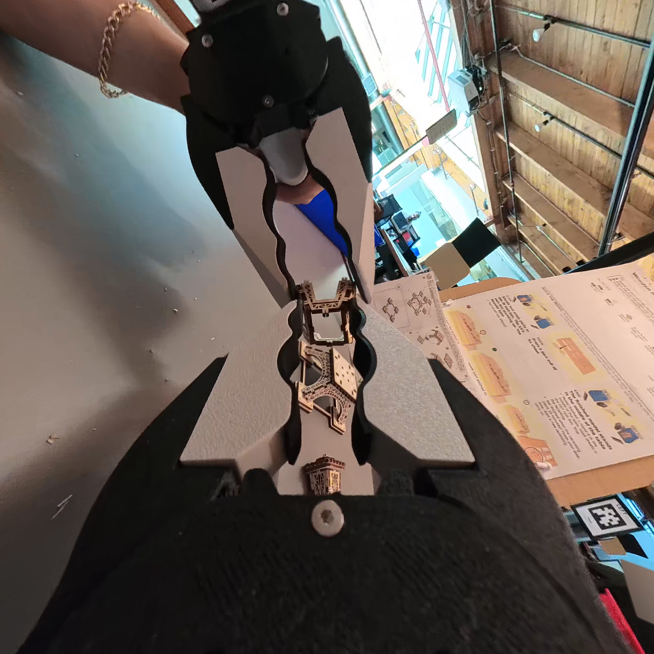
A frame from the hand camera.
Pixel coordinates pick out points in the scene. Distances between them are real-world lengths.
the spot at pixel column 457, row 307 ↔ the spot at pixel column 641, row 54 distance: 435cm.
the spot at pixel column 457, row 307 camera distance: 49cm.
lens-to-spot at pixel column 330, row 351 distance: 31cm.
